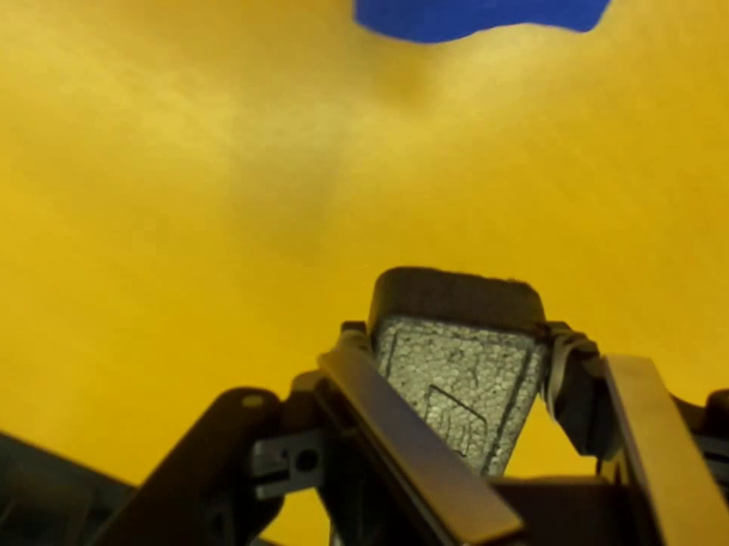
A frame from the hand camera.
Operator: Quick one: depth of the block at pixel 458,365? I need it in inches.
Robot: 6.1in
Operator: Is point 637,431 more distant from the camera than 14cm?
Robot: No
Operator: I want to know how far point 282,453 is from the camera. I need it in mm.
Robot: 112mm
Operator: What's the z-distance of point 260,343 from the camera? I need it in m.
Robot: 0.483m
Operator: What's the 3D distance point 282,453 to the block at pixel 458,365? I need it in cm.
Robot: 6.2cm
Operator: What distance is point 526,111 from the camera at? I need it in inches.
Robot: 12.3in
